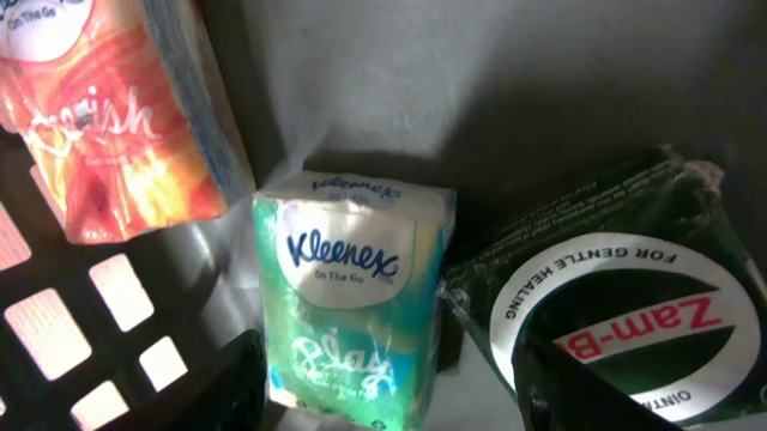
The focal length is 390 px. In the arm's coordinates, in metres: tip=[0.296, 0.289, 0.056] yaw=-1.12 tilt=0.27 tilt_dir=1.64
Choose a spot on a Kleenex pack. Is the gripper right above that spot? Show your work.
Kleenex pack: pixel (354, 281)
Where the gripper would land: (387, 341)
Gap right in the picture ~ -0.009 m
Gap up in the picture ~ 0.016 m
Picture right, in the arm's axes = (cos(yaw), sin(yaw)) = (cos(-1.12), sin(-1.12)) = (0.436, -0.900)
Picture up, in the arm's axes = (-sin(yaw), cos(yaw)) = (0.900, 0.436)
Move = gap right * picture right + gap up * picture up = -0.009 * (0.436, -0.900) + 0.016 * (0.900, 0.436) = (0.010, 0.015) m
Target = tip + move = (0.296, 0.289) + (0.010, 0.015) = (0.306, 0.304) m
Length of the move = sqrt(0.010**2 + 0.015**2) = 0.018 m
Lined up (within 0.02 m)? 0.018 < 0.02, so yes
